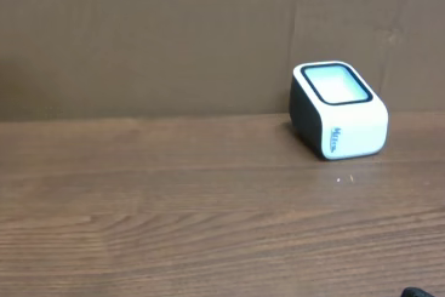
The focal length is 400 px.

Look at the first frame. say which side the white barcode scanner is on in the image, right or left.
right
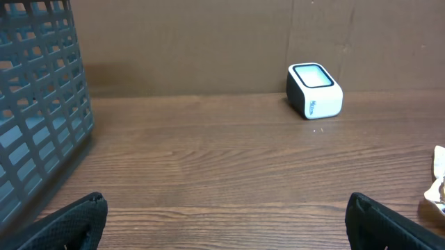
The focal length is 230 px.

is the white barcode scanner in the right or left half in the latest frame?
right
